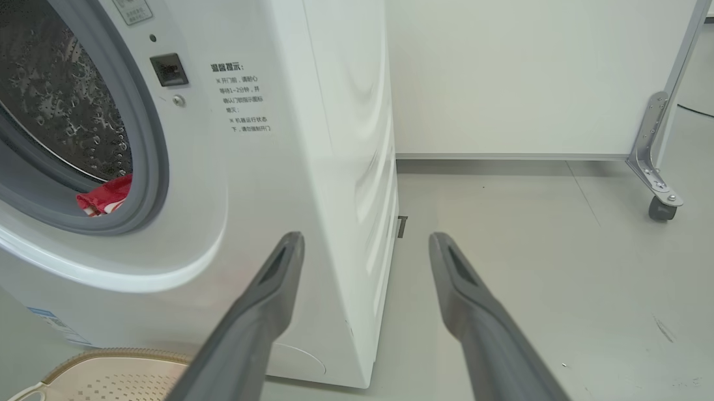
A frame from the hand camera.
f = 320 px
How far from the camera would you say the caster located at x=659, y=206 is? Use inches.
27.1 in
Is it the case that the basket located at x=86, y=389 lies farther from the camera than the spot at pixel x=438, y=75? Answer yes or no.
No
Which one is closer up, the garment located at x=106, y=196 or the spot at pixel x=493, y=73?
The garment located at x=106, y=196
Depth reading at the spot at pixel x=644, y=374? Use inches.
17.5 in
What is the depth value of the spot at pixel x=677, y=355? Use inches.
18.1 in
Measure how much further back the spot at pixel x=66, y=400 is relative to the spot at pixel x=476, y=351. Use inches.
12.6 in
